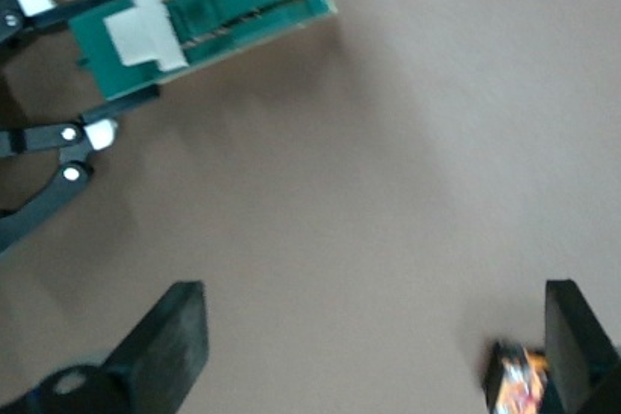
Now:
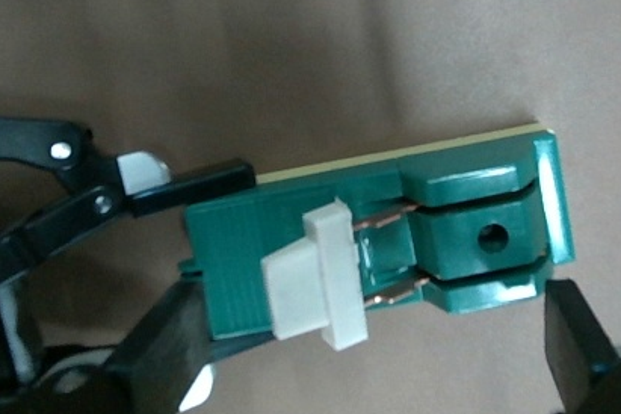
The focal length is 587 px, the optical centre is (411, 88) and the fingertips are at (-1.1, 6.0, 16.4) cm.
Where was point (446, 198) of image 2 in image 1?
out of view
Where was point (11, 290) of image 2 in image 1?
out of view
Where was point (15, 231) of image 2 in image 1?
out of view
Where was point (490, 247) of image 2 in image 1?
out of view
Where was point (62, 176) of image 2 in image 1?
out of view
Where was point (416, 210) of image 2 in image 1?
out of view
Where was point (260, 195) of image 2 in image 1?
[113, 3]
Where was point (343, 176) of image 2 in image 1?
out of view
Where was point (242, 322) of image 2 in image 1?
[120, 85]
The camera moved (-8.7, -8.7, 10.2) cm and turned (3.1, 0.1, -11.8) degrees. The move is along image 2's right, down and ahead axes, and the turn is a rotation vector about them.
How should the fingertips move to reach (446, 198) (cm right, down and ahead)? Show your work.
In image 1: out of view, so can't triangulate
Depth ≈ 16.5 cm
Right of the camera = (x − centre x) × depth ÷ focal length = (446 − 411) × 16.5 ÷ 587 = 1.0 cm
Down from the camera = (y − centre y) × depth ÷ focal length = (198 − 88) × 16.5 ÷ 587 = 3.1 cm
From the fingertips = (right, down, depth) − fingertips = (1.0, 3.1, 16.5) − (-1.1, 6.0, 16.4) = (2.1, -2.9, 0.1) cm
Between the fingers? no
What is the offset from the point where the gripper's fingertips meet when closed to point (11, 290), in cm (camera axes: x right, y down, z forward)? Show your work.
In image 1: out of view, so can't triangulate
Depth ≈ 16.0 cm
Right of the camera ≈ -11.1 cm
Down from the camera ≈ 5.6 cm
From the fingertips = (right, down, depth) − fingertips = (-11.1, 5.6, 16.0) − (-1.1, 6.0, 16.4) = (-10.0, -0.4, -0.4) cm
Between the fingers? no
